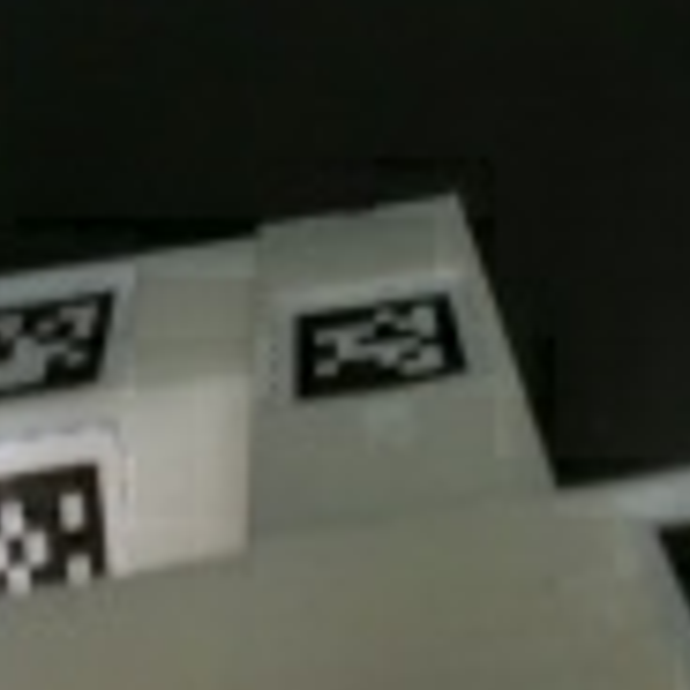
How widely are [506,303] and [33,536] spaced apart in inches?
3.06

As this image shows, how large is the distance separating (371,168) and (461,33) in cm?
1.7

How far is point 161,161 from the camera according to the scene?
18.0 centimetres

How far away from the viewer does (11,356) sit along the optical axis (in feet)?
0.489

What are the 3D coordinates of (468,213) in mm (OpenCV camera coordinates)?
(19, -11, 183)

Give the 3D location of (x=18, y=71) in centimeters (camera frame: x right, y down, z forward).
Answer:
(-4.7, -2.2, 17.7)

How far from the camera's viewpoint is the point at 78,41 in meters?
0.177

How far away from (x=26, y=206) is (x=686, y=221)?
0.101m

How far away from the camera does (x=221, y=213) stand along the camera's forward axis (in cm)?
18.1

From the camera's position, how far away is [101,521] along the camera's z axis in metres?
0.142

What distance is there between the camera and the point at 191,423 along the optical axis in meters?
0.140

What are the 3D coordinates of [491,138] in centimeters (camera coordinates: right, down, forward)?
(2.2, -1.8, 18.1)

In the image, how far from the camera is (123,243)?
0.181 m

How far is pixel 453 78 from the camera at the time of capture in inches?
7.06

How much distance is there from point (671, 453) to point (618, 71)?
36mm

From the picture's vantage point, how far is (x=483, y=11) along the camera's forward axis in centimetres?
17.8

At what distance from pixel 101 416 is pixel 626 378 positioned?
8.8 centimetres
